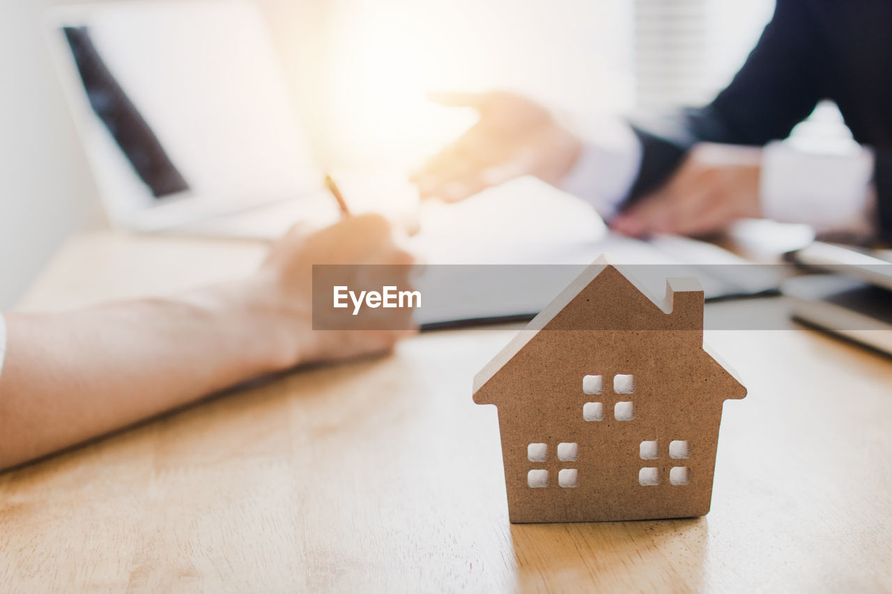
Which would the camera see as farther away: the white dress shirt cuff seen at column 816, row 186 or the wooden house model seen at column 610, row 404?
The white dress shirt cuff
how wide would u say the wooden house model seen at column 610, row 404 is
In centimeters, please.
10.2 cm
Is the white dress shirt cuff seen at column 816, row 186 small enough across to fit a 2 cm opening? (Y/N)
N
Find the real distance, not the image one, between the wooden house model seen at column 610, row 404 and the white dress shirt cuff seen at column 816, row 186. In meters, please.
0.469 m
